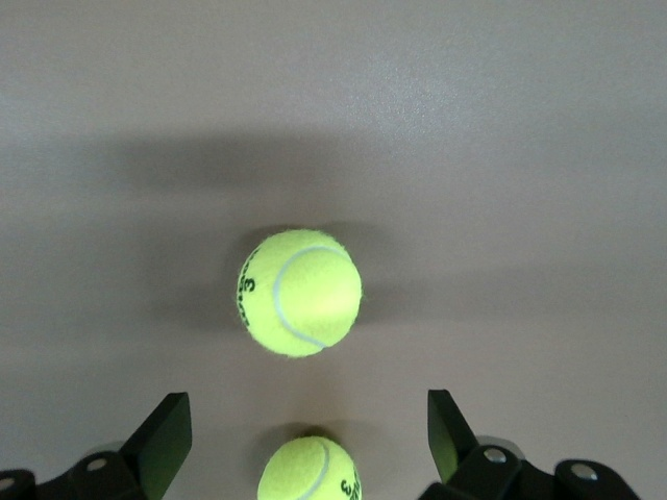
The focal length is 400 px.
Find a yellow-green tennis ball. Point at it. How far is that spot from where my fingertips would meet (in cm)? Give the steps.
Where the fingertips would meet: pixel (309, 398), depth ~ 16.4 cm
Yellow-green tennis ball: pixel (311, 468), depth ~ 25.0 cm
Ahead = object depth - fingertip depth = 25.0 - 16.4 = 8.6 cm
Right of the fingertips ~ -0.5 cm
Down from the fingertips ~ 7.5 cm
Straight-line distance = sqrt(ahead**2 + right**2 + down**2) = sqrt(8.6**2 + (-0.5)**2 + 7.5**2) = 11.4 cm
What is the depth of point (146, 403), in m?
0.278
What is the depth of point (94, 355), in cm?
26.6
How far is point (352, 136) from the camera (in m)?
0.231
